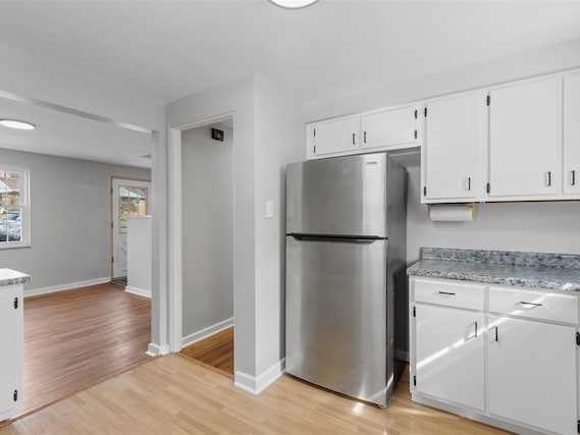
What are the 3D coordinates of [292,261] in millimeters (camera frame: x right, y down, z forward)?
(13, 344, 2415)

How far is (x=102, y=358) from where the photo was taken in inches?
107

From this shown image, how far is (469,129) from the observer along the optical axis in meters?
2.15

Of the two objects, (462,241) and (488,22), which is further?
(462,241)

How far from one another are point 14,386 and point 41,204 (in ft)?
13.5

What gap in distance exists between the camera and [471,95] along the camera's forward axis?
7.05 ft

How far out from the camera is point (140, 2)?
1.49 m

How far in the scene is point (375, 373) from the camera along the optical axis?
2.07 metres

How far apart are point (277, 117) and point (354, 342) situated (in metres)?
1.79

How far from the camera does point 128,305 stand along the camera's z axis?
4361mm

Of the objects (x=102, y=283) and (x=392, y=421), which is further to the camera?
(x=102, y=283)

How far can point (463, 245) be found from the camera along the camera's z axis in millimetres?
2437

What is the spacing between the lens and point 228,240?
3609 millimetres

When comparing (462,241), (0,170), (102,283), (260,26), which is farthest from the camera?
(102,283)

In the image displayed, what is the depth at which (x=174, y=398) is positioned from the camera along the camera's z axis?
2114 millimetres

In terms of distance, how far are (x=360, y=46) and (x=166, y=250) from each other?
7.43ft

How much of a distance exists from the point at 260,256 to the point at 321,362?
0.90 m

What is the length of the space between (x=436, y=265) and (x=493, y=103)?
1.15 meters

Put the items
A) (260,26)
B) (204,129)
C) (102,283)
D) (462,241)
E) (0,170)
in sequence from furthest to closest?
(102,283), (0,170), (204,129), (462,241), (260,26)

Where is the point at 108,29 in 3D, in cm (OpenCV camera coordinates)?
(-103, -107, 169)

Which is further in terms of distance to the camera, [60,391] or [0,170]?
[0,170]

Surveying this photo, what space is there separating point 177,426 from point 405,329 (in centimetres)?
180

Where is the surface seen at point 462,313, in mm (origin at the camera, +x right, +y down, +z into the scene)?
(1060, 591, 1940)
